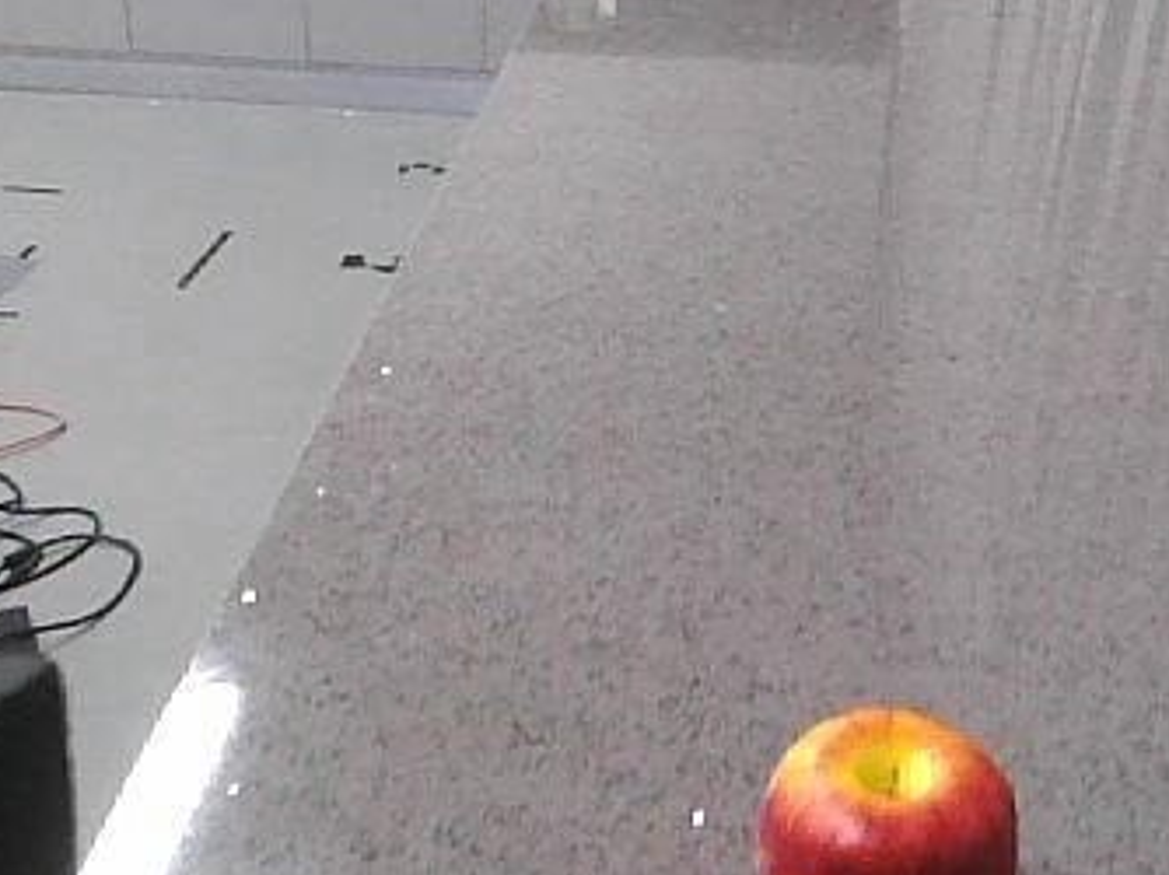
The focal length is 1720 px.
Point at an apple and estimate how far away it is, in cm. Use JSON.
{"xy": [887, 845], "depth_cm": 45.4}
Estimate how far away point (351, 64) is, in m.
3.953
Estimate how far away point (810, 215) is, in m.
1.065
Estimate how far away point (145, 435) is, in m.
2.547
